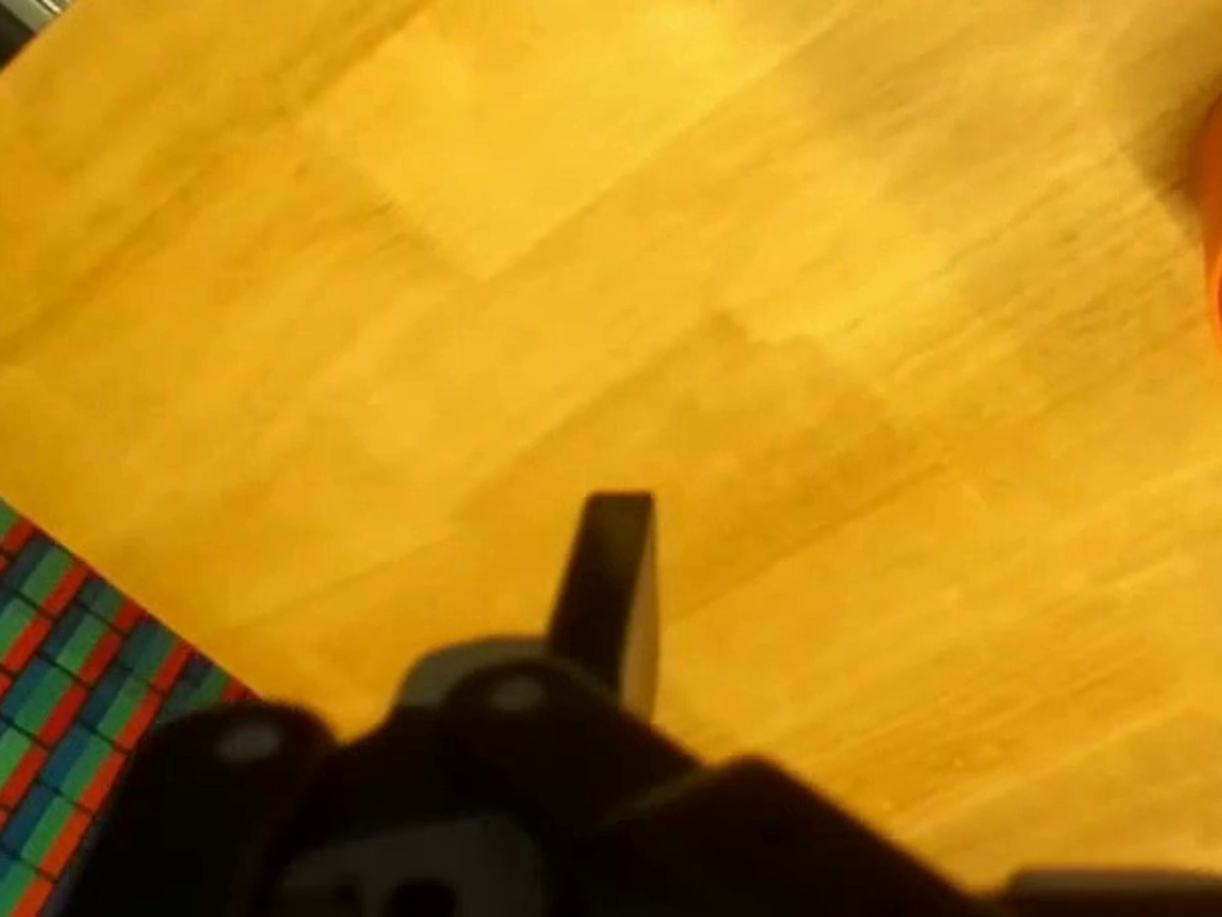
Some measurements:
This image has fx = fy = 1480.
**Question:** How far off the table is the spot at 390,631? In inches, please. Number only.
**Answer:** 0.0

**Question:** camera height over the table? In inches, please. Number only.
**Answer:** 16.5

